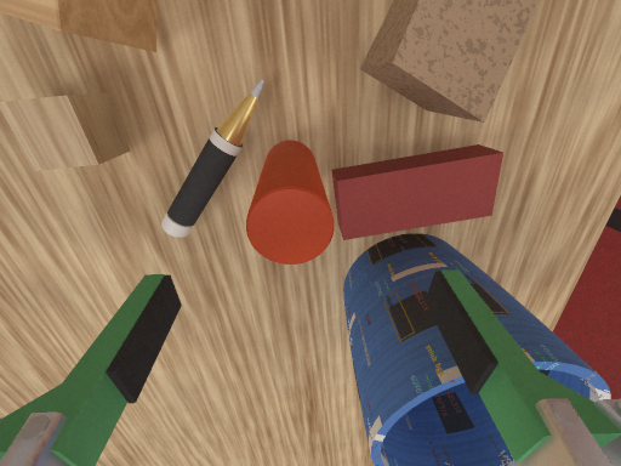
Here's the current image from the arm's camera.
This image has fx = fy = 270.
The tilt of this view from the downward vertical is 29 deg.
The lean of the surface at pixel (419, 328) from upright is 1 deg.
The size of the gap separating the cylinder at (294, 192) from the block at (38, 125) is 8.2 cm.
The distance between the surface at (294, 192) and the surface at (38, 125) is 13.4 cm.
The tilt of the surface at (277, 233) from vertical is 90 deg.
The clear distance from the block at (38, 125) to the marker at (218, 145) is 3.5 cm.
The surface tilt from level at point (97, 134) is 90 deg.
